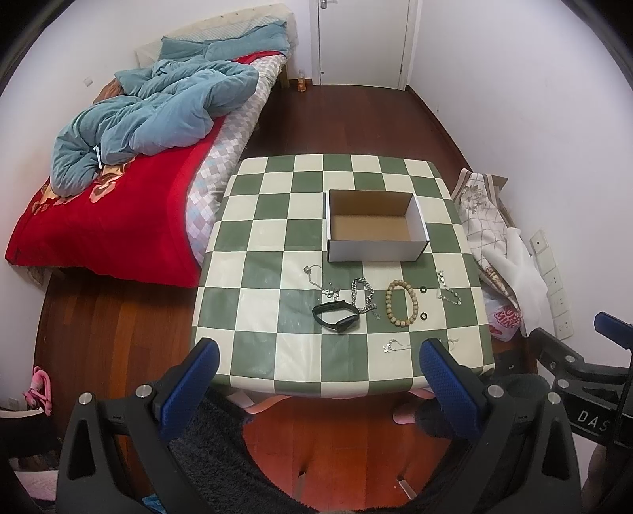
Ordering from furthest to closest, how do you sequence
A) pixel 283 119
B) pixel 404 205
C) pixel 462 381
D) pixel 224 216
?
1. pixel 283 119
2. pixel 224 216
3. pixel 404 205
4. pixel 462 381

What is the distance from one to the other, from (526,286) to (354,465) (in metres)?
0.840

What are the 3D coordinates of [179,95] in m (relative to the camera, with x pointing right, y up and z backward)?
(-0.417, 0.518, -0.499)

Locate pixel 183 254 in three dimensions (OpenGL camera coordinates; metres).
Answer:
(-0.366, 0.038, -0.585)

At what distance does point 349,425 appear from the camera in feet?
2.258

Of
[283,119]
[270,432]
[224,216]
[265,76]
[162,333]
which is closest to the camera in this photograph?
[224,216]

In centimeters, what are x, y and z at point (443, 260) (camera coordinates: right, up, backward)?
(26.4, 1.6, -46.3)

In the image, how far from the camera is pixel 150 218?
1.689 ft

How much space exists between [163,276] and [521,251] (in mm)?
1233

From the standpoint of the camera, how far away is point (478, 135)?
103.3 cm

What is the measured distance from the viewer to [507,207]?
889mm

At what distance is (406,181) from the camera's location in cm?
57.4

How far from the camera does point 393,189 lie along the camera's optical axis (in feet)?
1.835

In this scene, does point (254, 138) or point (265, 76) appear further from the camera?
point (254, 138)

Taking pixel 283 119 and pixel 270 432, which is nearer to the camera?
pixel 270 432

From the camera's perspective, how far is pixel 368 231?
0.497 meters

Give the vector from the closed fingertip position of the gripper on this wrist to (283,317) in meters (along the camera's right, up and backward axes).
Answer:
(-0.060, -0.051, -0.286)

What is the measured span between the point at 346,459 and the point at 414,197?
81.5 cm

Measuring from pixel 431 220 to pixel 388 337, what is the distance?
0.964 feet

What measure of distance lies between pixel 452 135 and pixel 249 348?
69.92 inches

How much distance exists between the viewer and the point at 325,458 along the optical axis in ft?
2.070

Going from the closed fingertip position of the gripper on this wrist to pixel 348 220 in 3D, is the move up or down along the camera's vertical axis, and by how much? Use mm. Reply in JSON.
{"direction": "up", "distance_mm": 138}

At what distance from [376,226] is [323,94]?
78.88 inches

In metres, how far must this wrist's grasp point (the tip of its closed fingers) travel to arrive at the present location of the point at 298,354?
0.279

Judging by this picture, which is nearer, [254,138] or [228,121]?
[228,121]

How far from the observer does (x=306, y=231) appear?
500mm

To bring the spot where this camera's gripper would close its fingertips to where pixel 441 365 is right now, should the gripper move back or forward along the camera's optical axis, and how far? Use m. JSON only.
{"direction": "back", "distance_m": 0.043}
